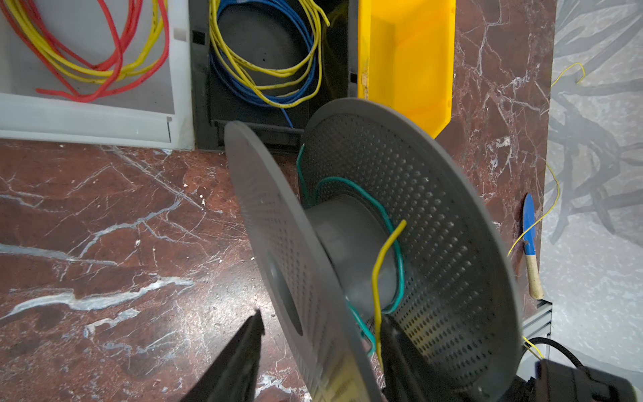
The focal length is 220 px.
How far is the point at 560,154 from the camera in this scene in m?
0.55

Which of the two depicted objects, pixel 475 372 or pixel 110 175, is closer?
pixel 475 372

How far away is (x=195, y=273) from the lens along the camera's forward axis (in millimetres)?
214

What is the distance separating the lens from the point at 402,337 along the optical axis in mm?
79

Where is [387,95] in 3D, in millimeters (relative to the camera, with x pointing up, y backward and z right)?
(129, -297, 88)

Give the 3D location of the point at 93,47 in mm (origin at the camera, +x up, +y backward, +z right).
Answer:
(106, -167, -169)

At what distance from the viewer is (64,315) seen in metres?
0.17

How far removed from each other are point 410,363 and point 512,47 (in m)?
0.59

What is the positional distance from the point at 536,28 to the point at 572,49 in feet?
0.53

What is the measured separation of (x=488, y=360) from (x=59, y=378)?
29.7 cm

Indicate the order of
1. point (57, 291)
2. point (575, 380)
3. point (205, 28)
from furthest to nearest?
point (57, 291) > point (205, 28) > point (575, 380)

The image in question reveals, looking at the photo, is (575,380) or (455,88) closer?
(575,380)

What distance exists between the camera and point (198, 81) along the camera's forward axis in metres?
0.14

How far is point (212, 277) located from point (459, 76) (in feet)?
1.45

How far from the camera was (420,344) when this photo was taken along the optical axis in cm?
13.1

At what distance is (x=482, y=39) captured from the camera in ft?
1.26

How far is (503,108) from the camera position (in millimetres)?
427
